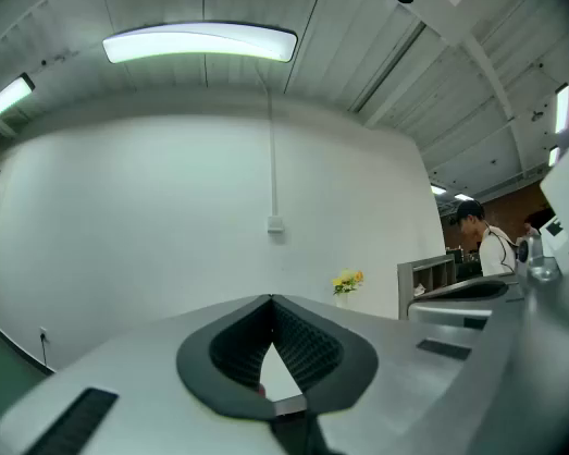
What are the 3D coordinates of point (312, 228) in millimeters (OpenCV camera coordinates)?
(183, 4, 1054)

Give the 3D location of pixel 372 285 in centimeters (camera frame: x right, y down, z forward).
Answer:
(64.3, 42.8, 110.8)

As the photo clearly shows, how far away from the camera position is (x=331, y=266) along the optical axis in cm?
104.1

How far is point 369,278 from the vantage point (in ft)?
3.640

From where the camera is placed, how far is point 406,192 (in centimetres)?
143.0

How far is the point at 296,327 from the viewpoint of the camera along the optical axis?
8.6cm

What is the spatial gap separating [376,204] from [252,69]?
1.526m

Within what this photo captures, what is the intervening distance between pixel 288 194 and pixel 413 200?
4.456ft

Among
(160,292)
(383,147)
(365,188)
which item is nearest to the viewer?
(160,292)

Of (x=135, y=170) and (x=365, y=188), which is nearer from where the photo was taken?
(x=135, y=170)

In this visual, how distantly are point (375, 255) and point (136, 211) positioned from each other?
5.401 feet

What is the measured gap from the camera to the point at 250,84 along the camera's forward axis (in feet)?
3.688

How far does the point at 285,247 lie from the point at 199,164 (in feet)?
2.483

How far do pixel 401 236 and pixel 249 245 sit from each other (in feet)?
4.197

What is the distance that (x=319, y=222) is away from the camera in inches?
42.34

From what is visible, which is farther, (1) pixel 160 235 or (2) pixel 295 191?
(2) pixel 295 191

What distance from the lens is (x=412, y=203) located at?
1431 millimetres

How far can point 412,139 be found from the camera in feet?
5.751

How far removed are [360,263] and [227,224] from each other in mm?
929

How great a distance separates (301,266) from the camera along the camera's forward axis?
986 mm

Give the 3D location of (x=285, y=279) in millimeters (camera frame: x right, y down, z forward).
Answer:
(8, 303, 944)

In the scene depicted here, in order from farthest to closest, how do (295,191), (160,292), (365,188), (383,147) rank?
(383,147), (365,188), (295,191), (160,292)

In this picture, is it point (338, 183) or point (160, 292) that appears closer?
point (160, 292)
